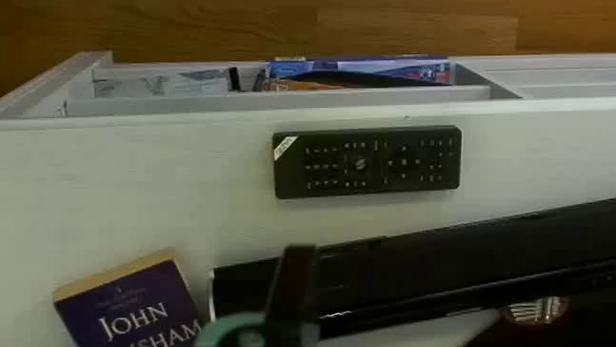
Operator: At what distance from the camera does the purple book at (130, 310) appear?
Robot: Estimated at 60.1cm.
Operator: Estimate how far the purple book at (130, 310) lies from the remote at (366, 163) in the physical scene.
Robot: Around 23.2cm, point to point.
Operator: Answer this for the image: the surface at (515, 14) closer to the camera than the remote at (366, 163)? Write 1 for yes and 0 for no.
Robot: 0
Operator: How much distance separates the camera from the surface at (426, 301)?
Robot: The depth is 57.6cm.
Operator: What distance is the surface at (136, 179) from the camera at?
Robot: It's roughly 59.5cm from the lens.
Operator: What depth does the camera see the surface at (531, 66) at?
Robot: It's roughly 108.3cm from the lens.
